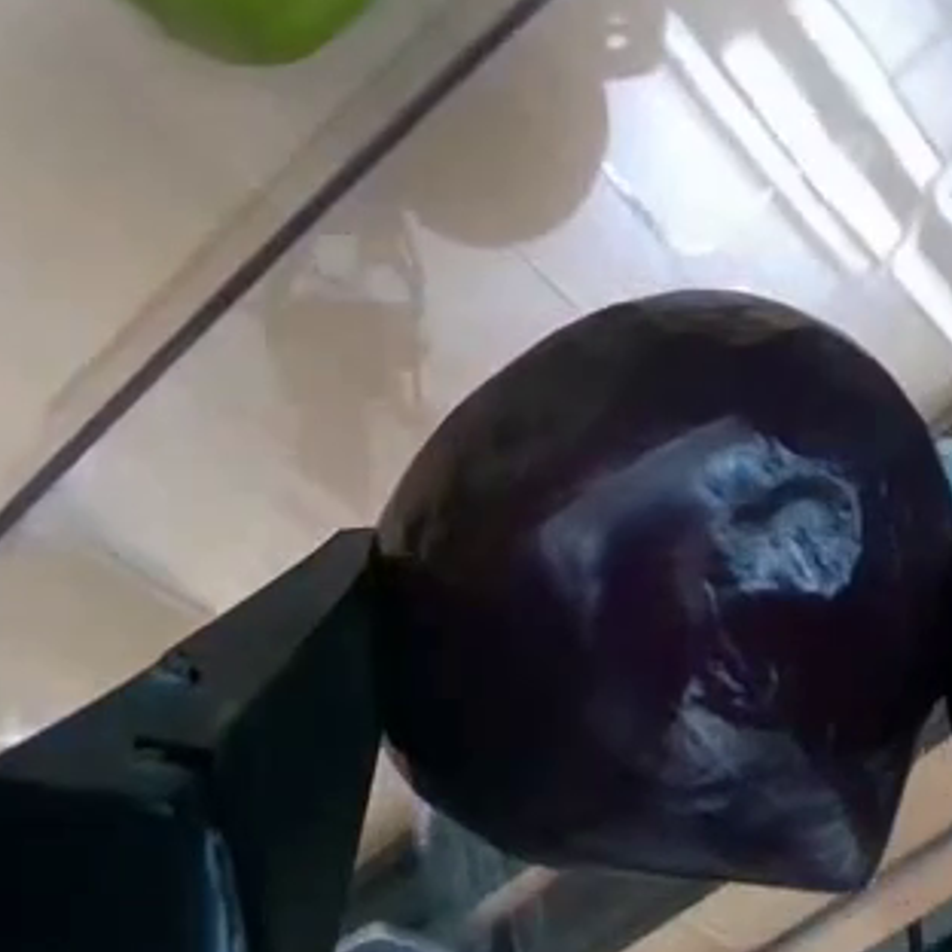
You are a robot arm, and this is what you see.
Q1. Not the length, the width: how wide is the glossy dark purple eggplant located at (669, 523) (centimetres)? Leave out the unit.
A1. 5.4

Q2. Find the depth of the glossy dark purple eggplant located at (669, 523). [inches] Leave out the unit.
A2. 3.3

